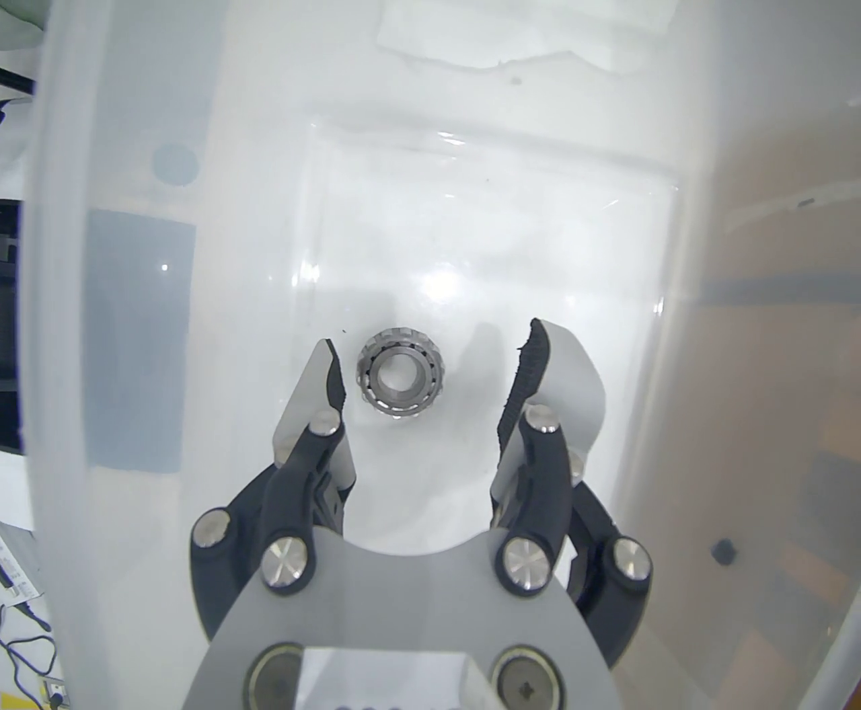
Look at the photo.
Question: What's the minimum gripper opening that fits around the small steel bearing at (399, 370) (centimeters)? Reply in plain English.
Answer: To grasp the small steel bearing at (399, 370), the gripper must open about 3.5 cm.

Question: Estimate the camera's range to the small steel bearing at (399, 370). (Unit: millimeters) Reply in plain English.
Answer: Relative to the camera, the small steel bearing at (399, 370) sits at a depth of 137 mm.

